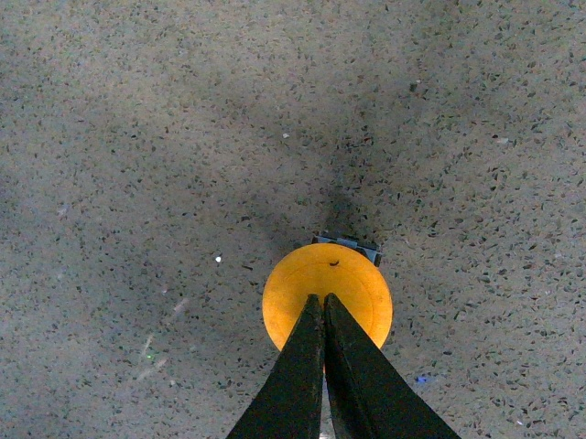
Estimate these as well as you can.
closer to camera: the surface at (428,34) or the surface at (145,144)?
the surface at (428,34)

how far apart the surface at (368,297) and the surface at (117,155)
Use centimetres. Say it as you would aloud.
fifteen centimetres

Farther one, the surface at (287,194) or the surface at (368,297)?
the surface at (287,194)

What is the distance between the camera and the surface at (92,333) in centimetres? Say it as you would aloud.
nineteen centimetres

